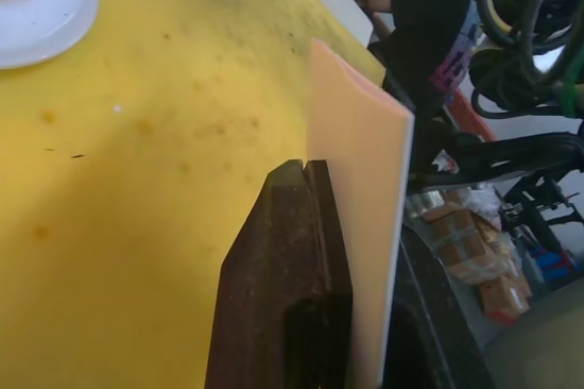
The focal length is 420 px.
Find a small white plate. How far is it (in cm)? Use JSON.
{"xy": [27, 32], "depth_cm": 13.5}
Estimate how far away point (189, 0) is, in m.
0.243
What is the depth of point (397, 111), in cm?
5.3
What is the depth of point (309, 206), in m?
0.070
